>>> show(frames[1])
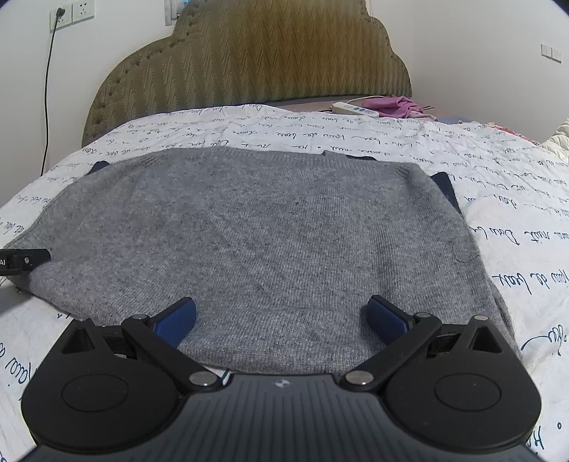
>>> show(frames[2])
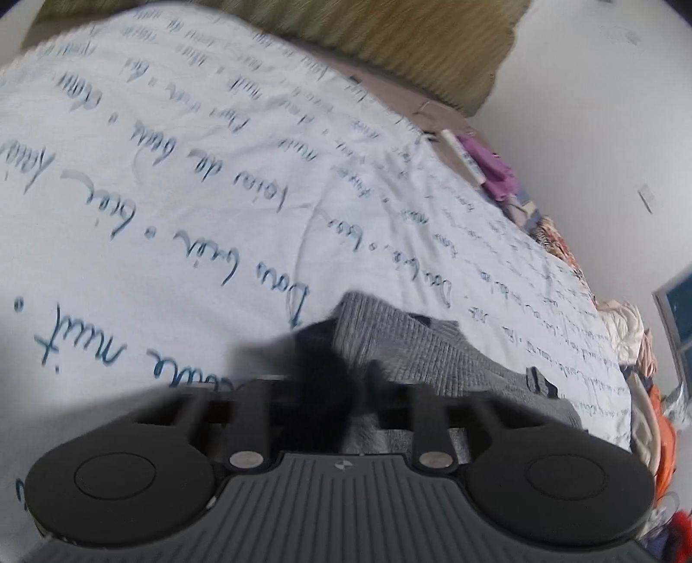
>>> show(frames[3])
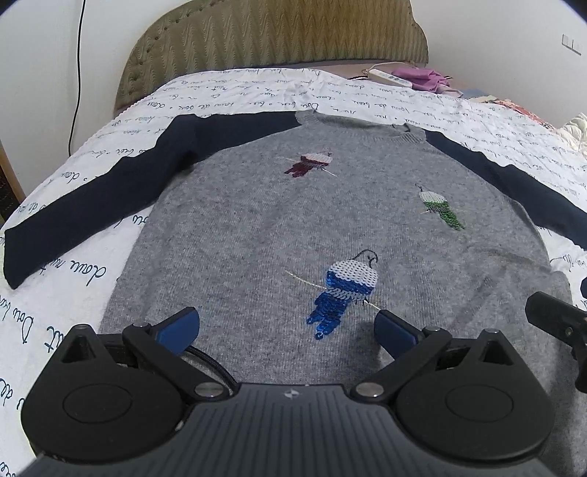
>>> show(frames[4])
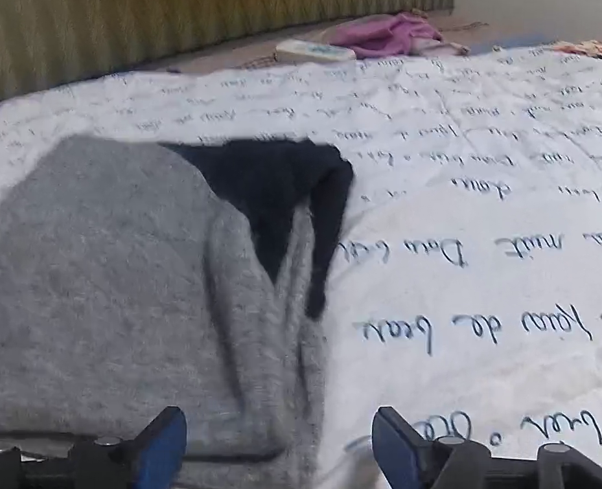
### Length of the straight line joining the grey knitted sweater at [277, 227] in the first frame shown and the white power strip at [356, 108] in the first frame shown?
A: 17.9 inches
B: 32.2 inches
B: 32.2 inches

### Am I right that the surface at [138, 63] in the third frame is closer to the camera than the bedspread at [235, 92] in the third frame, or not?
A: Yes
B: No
B: No

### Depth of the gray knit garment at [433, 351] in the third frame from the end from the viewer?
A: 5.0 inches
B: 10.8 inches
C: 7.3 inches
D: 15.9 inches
C: 7.3 inches

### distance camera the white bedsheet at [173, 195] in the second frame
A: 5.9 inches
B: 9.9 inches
A: 5.9 inches

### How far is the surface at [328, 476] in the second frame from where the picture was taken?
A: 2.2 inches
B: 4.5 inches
A: 2.2 inches

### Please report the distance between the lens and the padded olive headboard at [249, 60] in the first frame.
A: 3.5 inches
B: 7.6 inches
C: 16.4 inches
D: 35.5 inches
D: 35.5 inches

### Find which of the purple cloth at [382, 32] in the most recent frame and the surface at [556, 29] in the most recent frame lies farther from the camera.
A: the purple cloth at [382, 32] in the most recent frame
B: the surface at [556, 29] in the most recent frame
B: the surface at [556, 29] in the most recent frame

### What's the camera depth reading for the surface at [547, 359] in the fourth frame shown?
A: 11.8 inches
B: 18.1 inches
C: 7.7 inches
C: 7.7 inches

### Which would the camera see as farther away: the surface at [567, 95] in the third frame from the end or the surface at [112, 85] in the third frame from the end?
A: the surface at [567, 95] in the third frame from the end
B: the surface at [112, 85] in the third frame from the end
A: the surface at [567, 95] in the third frame from the end

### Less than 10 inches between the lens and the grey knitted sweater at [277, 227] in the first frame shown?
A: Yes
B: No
A: Yes

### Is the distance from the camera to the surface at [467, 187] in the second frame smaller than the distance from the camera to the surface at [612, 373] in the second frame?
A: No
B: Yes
B: Yes

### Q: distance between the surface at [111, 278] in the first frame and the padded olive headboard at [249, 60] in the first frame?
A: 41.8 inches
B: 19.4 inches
A: 41.8 inches

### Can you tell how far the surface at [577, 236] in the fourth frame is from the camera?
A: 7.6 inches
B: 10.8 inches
B: 10.8 inches

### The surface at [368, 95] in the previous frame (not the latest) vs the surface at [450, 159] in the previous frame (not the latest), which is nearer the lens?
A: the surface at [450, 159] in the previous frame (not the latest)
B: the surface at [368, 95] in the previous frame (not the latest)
A: the surface at [450, 159] in the previous frame (not the latest)

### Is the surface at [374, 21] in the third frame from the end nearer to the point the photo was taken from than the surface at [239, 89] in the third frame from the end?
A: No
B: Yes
A: No

